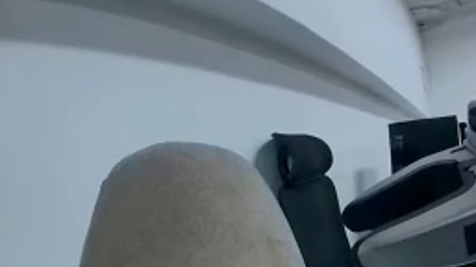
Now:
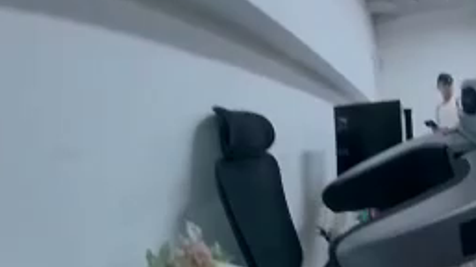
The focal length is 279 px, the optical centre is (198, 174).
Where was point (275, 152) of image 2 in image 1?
[331, 175]
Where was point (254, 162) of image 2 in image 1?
[313, 185]
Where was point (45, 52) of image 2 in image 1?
[111, 87]
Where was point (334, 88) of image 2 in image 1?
[384, 101]
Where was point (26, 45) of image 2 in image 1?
[92, 80]
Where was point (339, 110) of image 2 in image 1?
[394, 127]
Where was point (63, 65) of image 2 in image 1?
[129, 99]
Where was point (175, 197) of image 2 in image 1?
hidden
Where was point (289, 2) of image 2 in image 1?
[340, 20]
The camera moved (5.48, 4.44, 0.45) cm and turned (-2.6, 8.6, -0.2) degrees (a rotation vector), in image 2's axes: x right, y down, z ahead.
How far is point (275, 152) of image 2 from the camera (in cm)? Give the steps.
In image 1: (331, 175)
Lens distortion: too large to triangulate
Depth by eye ≈ 132.1 cm
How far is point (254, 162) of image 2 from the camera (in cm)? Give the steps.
In image 1: (313, 185)
Lens distortion: too large to triangulate
Depth by eye ≈ 101.1 cm
